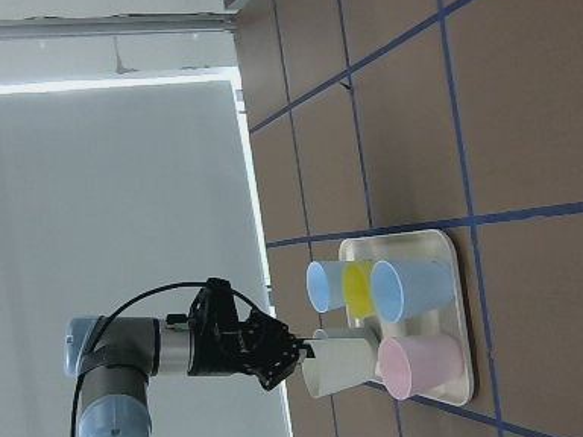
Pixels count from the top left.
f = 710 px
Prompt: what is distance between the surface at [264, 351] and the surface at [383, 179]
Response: 0.29 meters

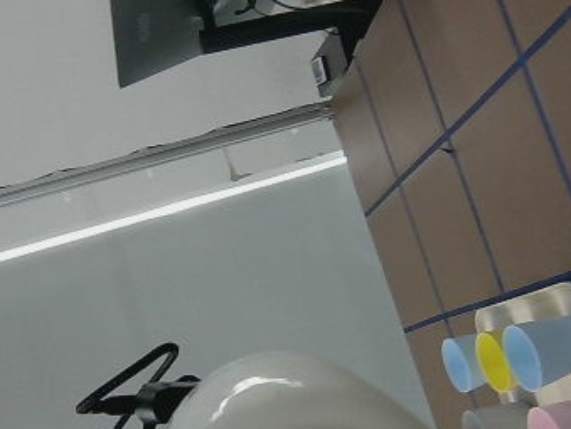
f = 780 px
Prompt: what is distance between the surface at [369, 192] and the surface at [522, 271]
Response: 0.53 meters

